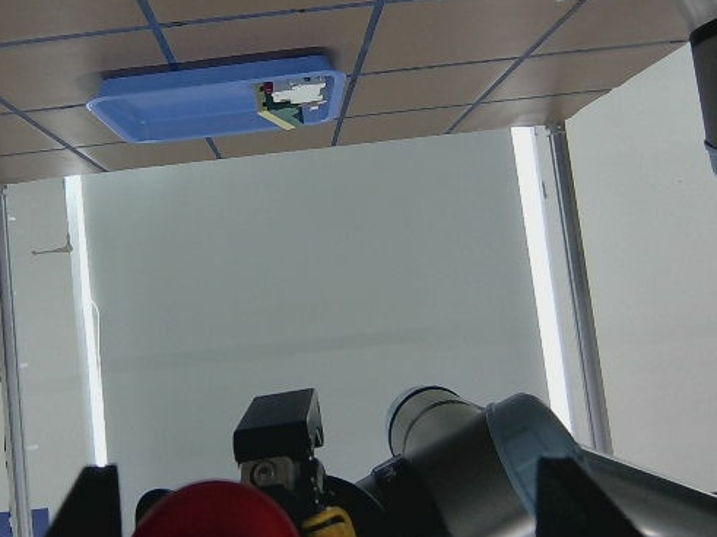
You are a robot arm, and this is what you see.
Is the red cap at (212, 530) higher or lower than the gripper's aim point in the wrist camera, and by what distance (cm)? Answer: 1.7 centimetres down.
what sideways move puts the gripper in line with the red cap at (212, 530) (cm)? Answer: 2.8 centimetres to the left.
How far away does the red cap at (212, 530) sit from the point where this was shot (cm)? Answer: 16.8 centimetres.
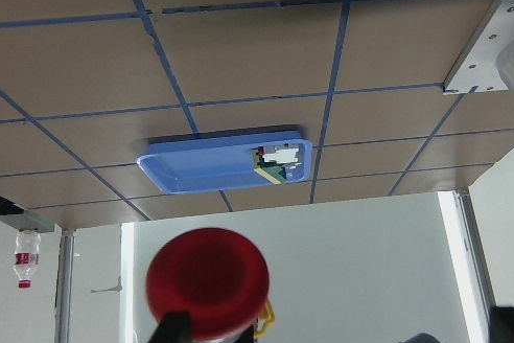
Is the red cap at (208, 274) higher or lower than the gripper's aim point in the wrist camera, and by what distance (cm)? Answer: 1.3 centimetres up.
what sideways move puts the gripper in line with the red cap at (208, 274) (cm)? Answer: 4.4 centimetres to the left.
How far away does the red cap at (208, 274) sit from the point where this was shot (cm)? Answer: 16.5 centimetres.
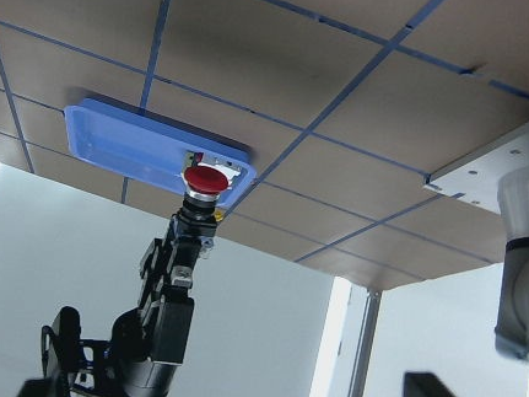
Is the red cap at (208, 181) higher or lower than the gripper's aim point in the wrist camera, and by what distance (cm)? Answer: 1.4 centimetres up.
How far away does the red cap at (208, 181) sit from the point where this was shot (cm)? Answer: 56.2 centimetres.
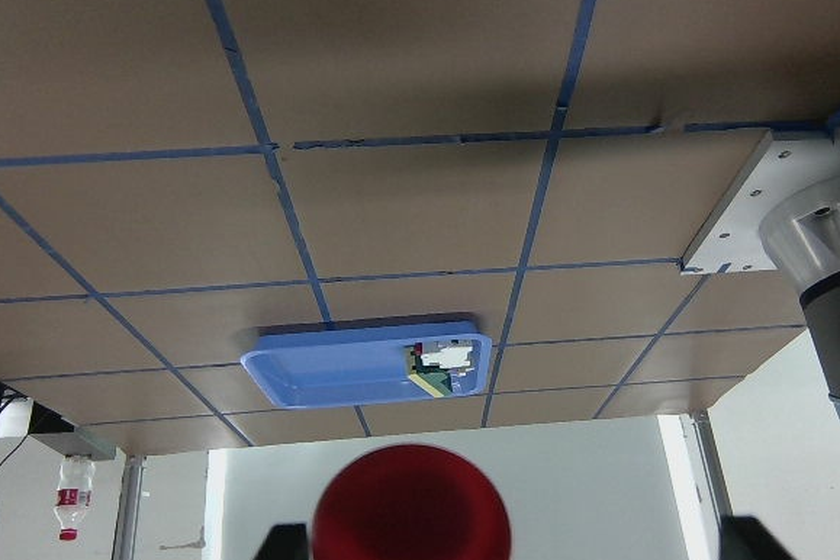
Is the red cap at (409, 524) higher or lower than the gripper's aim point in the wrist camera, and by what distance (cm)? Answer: 1.4 centimetres up.
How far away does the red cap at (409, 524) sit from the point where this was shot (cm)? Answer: 13.4 centimetres.
